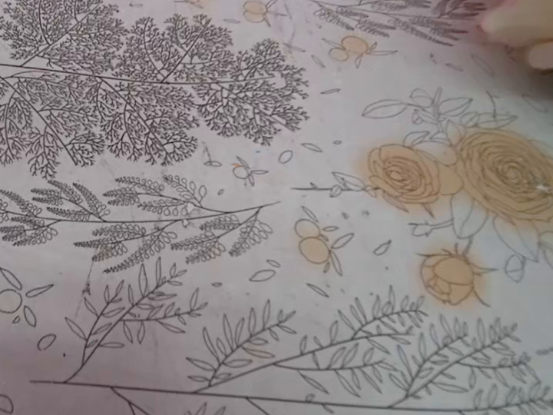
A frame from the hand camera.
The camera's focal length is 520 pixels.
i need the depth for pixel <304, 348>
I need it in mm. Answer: It's roughly 170 mm from the lens.
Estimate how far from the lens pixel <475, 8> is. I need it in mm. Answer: Somewhere near 274 mm.
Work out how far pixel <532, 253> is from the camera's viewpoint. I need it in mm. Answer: About 212 mm.
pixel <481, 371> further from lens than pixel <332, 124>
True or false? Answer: false
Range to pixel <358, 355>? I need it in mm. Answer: Estimated at 175 mm.
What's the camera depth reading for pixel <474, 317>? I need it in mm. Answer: Looks like 193 mm.
